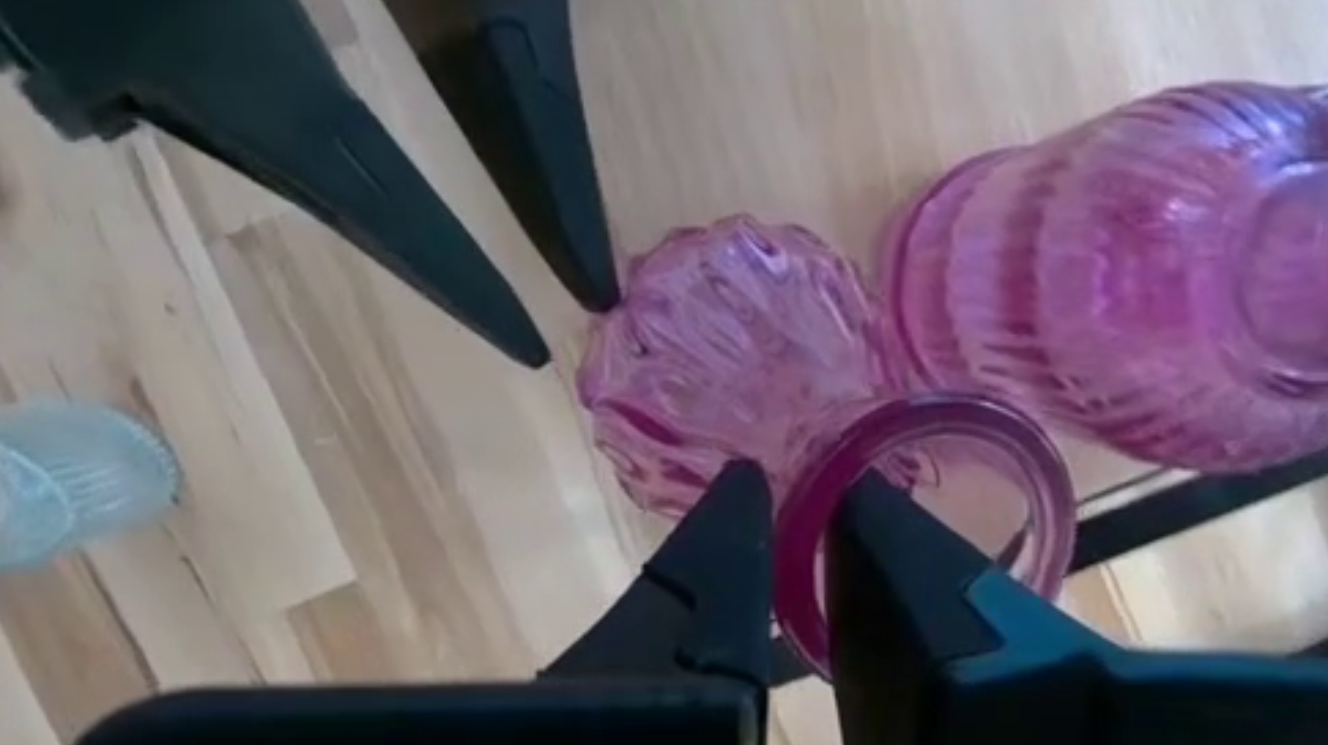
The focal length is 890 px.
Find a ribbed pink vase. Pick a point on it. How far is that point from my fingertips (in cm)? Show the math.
Where the fingertips would meet: pixel (791, 495), depth ≈ 10.9 cm
Ribbed pink vase: pixel (1222, 267), depth ≈ 11.5 cm
Ahead = object depth - fingertip depth = 11.5 - 10.9 = 0.6 cm
Right of the fingertips ≈ 5.7 cm
Down from the fingertips ≈ -2.9 cm
Total distance = √(ahead² + right² + down²) = √(0.6² + 5.7² + (-2.9)²) = 6.4 cm
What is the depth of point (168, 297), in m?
0.34
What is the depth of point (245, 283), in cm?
34.6
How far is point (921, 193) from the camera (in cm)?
21.7
